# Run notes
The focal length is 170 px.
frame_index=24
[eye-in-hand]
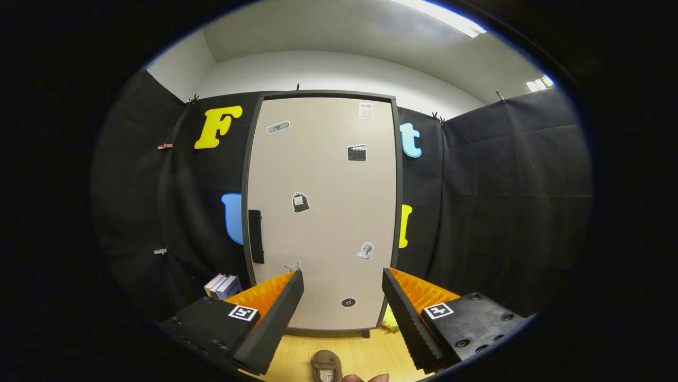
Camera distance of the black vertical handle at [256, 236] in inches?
13.8
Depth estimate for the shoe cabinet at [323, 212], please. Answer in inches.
14.9
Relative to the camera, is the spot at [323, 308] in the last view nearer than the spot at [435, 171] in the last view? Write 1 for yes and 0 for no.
1
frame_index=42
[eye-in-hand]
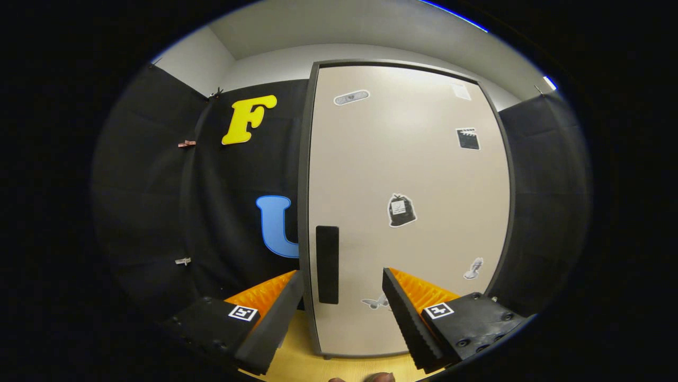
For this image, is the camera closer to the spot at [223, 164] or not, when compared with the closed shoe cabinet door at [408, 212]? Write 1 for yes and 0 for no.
0
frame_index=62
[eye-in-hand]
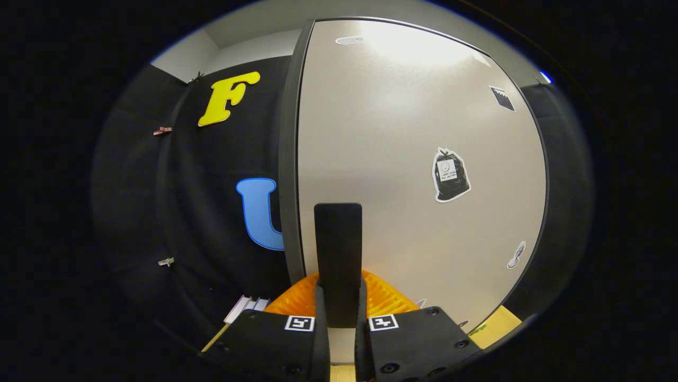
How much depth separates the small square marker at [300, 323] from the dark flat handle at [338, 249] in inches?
1.8
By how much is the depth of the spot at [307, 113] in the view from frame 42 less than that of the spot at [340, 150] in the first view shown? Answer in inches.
5.8
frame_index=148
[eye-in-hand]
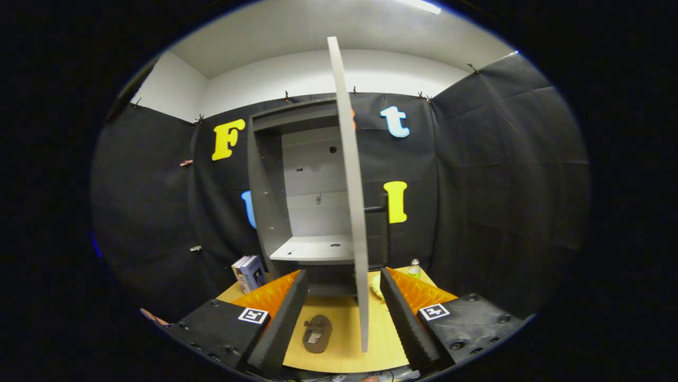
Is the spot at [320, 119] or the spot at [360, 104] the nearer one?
spot at [320, 119]
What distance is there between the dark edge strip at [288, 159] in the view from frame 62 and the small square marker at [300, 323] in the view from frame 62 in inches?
4.9
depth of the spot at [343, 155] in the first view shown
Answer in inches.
15.2
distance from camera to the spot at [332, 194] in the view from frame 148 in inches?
32.0
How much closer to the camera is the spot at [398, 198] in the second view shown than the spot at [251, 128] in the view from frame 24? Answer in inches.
5.4
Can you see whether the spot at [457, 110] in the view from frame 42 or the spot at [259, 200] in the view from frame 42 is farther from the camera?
spot at [259, 200] in the view from frame 42
